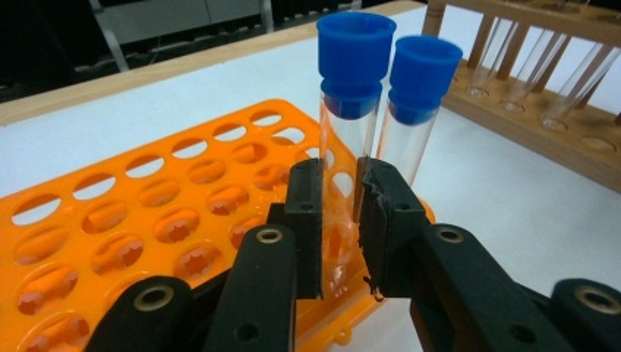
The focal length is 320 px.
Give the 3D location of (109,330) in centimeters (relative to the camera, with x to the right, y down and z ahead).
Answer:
(-3.3, 2.5, 5.1)

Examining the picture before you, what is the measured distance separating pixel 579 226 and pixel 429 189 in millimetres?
83

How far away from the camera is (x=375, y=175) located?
0.278 feet

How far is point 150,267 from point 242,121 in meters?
0.09

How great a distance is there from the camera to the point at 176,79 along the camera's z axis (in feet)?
1.05

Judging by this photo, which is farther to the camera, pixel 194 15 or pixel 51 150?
pixel 194 15

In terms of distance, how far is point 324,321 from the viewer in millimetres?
99

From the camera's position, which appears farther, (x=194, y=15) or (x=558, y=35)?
(x=194, y=15)

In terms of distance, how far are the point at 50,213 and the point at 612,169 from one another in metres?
0.31

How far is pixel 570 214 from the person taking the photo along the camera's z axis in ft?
0.61

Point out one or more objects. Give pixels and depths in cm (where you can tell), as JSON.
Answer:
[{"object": "clear blue-capped test tube", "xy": [355, 50]}, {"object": "orange tube rack", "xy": [147, 213], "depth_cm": 13.0}]

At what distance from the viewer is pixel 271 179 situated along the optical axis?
0.476ft

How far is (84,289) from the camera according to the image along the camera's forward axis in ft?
0.35

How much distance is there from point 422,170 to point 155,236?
0.549ft

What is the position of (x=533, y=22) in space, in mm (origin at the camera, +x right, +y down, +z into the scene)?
(140, -96, 197)

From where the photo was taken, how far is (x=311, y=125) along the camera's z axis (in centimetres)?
17.2

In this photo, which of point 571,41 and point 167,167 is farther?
point 571,41

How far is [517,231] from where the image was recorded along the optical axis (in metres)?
0.18
